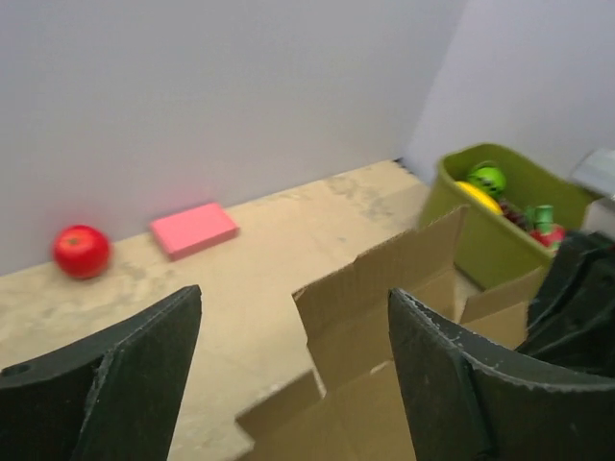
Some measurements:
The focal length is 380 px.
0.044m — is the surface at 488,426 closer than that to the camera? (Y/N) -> N
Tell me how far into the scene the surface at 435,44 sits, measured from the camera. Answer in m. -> 0.830m
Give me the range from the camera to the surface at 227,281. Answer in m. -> 0.616m
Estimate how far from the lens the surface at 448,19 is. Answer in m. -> 0.805m
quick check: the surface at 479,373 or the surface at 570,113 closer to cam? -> the surface at 479,373
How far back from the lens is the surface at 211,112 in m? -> 0.589m
